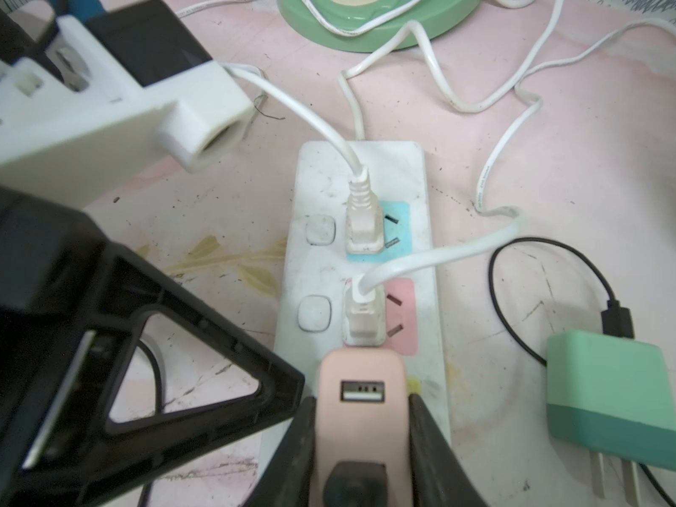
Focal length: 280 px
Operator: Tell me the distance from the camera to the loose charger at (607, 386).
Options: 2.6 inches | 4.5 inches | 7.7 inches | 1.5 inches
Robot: 4.5 inches
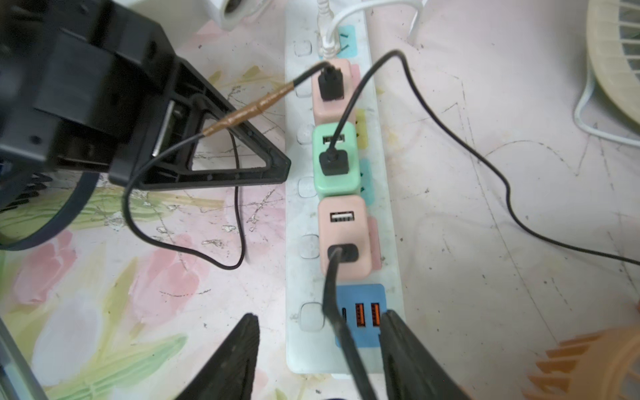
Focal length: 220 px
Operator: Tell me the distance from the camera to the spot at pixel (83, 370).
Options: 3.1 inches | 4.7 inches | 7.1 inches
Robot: 7.1 inches
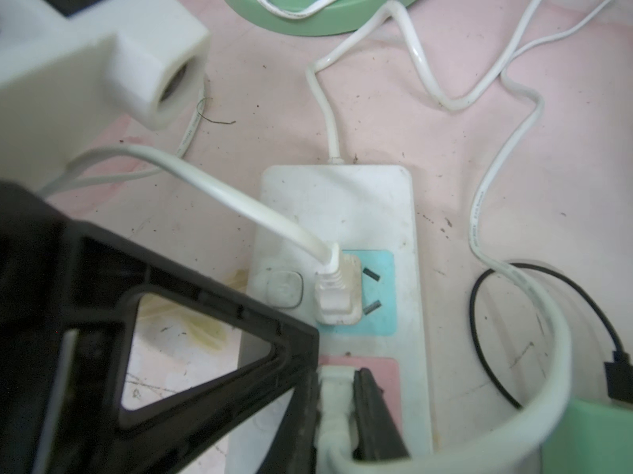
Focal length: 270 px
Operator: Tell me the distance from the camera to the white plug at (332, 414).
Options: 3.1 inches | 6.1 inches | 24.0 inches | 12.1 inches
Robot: 3.1 inches
